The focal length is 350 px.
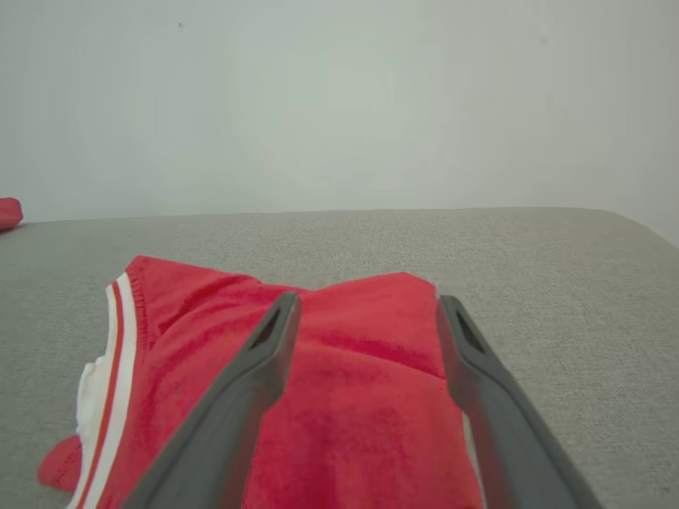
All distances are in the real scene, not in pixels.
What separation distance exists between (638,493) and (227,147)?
2.227ft

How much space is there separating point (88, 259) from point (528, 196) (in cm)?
67.5

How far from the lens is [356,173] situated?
643mm

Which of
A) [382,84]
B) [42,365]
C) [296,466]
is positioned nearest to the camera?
[296,466]

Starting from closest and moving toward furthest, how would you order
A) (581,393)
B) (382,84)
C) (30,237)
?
(581,393) → (30,237) → (382,84)

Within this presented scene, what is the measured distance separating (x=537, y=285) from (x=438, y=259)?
86mm

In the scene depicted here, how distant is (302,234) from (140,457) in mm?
244

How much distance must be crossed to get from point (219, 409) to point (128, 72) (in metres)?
0.710

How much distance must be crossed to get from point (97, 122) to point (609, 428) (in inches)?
32.57

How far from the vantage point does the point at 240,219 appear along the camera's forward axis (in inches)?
16.86

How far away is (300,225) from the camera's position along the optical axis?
400 mm

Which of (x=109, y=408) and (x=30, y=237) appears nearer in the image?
(x=109, y=408)

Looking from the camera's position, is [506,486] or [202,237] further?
[202,237]

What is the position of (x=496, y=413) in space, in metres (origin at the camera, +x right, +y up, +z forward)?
(0.031, -0.031, 0.066)

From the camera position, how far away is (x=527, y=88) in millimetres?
538

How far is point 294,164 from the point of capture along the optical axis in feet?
2.120

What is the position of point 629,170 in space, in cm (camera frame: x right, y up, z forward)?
(53.1, 15.4, 58.2)

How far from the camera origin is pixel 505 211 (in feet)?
1.326

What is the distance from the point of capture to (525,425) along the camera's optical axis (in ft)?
0.201

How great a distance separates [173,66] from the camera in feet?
1.923

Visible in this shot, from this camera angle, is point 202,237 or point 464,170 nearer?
point 202,237

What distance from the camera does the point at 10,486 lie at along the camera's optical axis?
18.5cm

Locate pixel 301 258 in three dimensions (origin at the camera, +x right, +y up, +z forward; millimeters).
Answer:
(-35, -4, 331)
